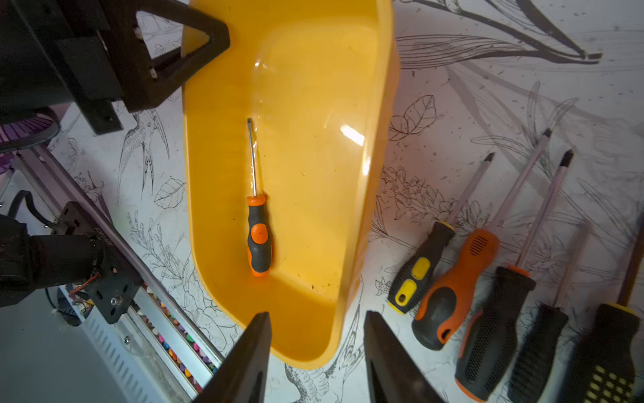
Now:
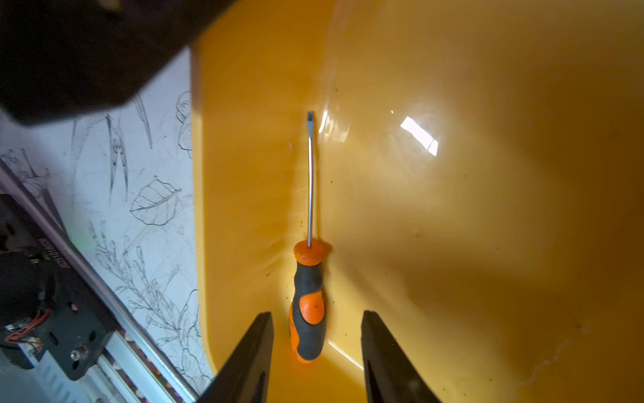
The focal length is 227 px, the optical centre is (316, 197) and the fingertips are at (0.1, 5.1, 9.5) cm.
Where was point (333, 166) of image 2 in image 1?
[265, 147]
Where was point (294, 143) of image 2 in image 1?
[243, 138]
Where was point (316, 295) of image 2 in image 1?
[260, 225]
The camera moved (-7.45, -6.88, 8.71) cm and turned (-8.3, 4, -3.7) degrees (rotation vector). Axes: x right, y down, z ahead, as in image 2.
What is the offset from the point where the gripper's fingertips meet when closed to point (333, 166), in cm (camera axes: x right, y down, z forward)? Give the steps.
In image 1: (265, 147)
Lens distortion: small
With the camera's turn undone = (265, 147) rotated by (8.3, -4, 3.7) degrees = (250, 106)
Disparity in x = 250 - 333 = -83 px
Pixels from centre = 250 - 316 = -66 px
Depth = (focal length * move right - pixels from centre * move ahead) / disparity = (227 * (-7.45) - (-66) * 8.71) / (-83) = (-1691.15 - (-574.86)) / (-83) = -1116.29 / (-83) = 13.4 cm
Right of the camera = (x - centre x) * depth / focal length = (333 - 316) * 13.4 / 227 = 1.0 cm
Down from the camera = (y - centre y) * depth / focal length = (166 - 197) * 13.4 / 227 = -1.8 cm
From the fingertips = (right, down, depth) - fingertips = (1.0, -1.8, 13.4) - (0.1, 5.1, 9.5) = (0.9, -6.9, 3.9) cm
Would closing now pinch that exact spot? no
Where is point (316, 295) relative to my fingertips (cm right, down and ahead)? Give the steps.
In image 1: (260, 225)
Lens distortion: small
With the camera's turn undone = (260, 225) rotated by (8.3, -4, 3.7) degrees = (243, 188)
Disparity in y = 188 - 295 = -107 px
Pixels from centre = 188 - 197 = -9 px
Depth = (focal length * move down - pixels from centre * move ahead) / disparity = (227 * (-6.88) - (-9) * 8.71) / (-107) = (-1561.76 - (-78.39)) / (-107) = -1483.37 / (-107) = 13.9 cm
Right of the camera ≈ 0.0 cm
Down from the camera ≈ 5.5 cm
From the fingertips = (right, down, depth) - fingertips = (0.0, 5.5, 13.9) - (0.1, 5.1, 9.5) = (-0.1, 0.4, 4.4) cm
Would closing now pinch that exact spot? no
